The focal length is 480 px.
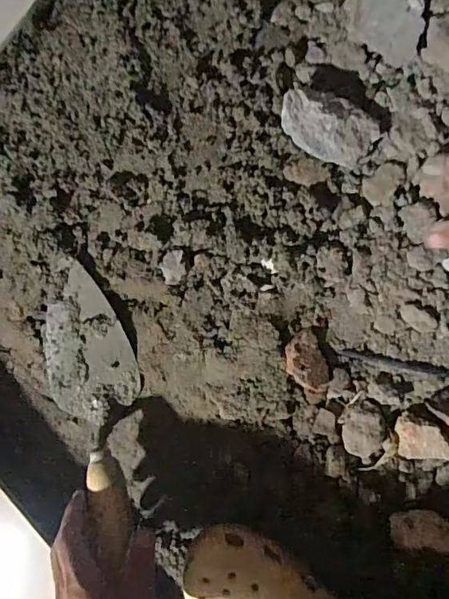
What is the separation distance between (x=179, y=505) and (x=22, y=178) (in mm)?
350

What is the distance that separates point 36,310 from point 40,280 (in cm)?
3.1

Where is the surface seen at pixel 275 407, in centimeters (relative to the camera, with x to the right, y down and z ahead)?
(4.8, 10.3, 45.0)

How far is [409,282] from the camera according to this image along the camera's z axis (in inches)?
17.04

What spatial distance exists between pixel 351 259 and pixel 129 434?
0.27m

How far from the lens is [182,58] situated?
0.43m

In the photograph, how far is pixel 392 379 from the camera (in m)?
0.44

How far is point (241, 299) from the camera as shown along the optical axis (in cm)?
44.9

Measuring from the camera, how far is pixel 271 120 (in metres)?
0.43

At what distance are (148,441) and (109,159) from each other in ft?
0.90

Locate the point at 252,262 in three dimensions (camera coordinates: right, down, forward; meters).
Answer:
(0.026, -0.034, 0.443)

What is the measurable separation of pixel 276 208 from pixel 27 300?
26.2 cm

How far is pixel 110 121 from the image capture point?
17.30 inches

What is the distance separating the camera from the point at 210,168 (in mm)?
442

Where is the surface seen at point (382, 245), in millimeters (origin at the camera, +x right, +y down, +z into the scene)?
(142, -48, 436)

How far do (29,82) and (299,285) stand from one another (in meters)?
0.31

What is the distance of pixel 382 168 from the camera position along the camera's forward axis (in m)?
0.43

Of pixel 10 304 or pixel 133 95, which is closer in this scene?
pixel 133 95

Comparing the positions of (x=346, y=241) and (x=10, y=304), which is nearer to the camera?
(x=346, y=241)

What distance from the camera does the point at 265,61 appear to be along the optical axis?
1.403 feet
